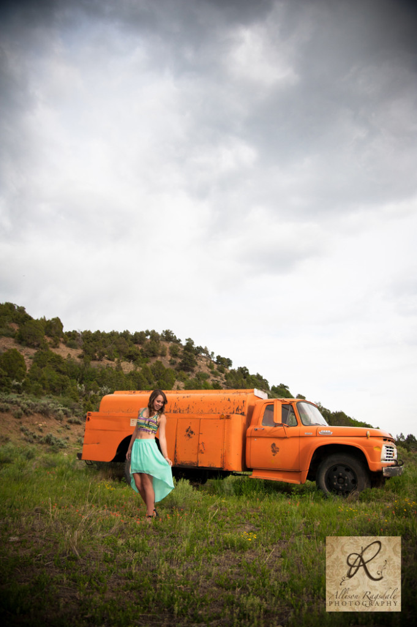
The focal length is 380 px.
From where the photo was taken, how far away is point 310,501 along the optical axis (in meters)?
6.50

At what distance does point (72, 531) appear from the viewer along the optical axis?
4.65 meters

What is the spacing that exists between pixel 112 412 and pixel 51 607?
19.8 feet

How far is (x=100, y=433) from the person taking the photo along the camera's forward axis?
29.3ft

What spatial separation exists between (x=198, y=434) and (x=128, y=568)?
4.12 meters

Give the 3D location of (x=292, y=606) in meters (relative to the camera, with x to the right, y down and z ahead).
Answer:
(0.72, 2.52, 3.28)

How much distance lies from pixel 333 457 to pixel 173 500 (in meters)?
3.10

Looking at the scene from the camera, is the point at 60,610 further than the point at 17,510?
No

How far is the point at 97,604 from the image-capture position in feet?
10.5

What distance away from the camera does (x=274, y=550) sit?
14.9 ft

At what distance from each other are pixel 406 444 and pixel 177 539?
16063 mm

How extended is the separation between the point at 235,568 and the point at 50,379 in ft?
84.0

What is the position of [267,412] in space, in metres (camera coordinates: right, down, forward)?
(1.25, 2.08, 8.03)

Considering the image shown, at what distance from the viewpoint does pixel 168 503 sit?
20.9ft

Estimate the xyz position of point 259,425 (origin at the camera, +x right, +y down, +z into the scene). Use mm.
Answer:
(1051, 2323, 7887)

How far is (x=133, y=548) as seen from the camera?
446 cm

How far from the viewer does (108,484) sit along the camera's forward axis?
788 cm

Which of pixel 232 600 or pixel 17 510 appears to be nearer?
pixel 232 600

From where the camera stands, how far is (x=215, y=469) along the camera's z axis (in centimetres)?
779

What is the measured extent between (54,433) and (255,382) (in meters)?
23.0

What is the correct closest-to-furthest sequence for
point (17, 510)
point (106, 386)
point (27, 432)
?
point (17, 510) < point (27, 432) < point (106, 386)

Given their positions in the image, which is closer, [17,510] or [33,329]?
[17,510]

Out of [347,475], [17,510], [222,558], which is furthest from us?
[347,475]
